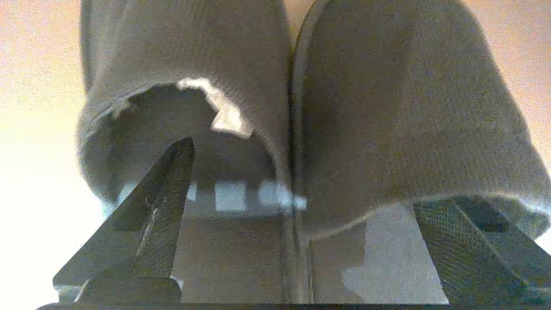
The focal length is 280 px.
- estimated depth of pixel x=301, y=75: 5 inches
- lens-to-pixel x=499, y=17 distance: 7 inches
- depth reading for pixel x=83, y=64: 6 inches
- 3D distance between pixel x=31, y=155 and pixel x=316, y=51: 6 inches
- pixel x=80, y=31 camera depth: 6 inches
